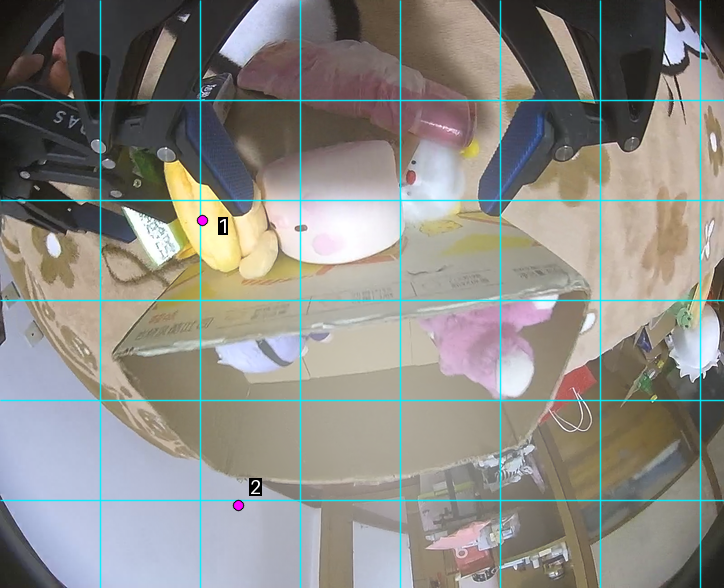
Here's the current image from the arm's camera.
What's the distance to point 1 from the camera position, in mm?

Close to 116 mm.

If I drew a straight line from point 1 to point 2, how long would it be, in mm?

Just about 1692 mm.

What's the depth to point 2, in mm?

1101 mm or so.

